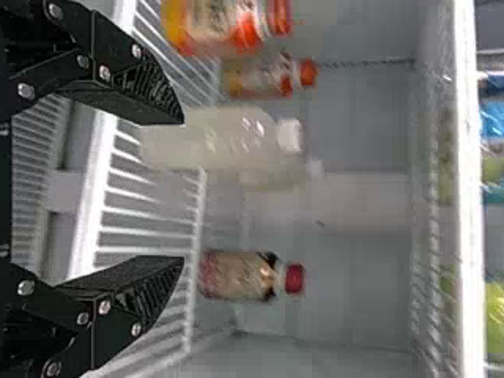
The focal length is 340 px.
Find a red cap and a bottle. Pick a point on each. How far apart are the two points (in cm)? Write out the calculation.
Red cap: pixel (293, 287), depth: about 40.5 cm
Bottle: pixel (243, 276), depth: about 40.7 cm
Gap across the image: about 6.1 cm
Depth gap = 40.7 - 40.5 = 0.2 cm
Straight-line distance = sqrt(gap across the image^2 + depth gap^2) = sqrt(6.1^2 + 0.2^2) = 6.1 cm
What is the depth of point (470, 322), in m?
0.201
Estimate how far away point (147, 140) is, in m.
0.323
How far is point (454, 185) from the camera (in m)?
0.221
